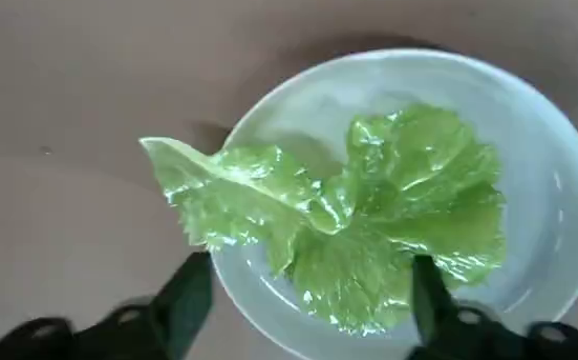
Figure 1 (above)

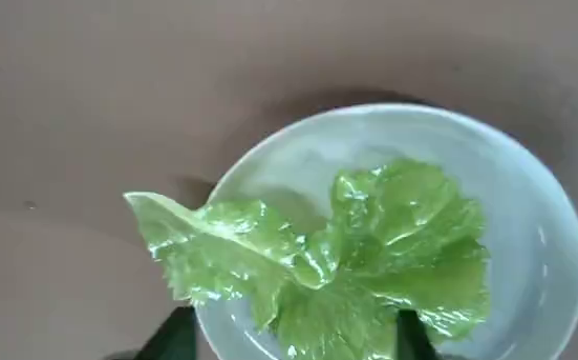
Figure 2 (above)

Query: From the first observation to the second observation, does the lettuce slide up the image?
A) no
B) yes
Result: A)
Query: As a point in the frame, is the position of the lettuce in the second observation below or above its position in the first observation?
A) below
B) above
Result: A)
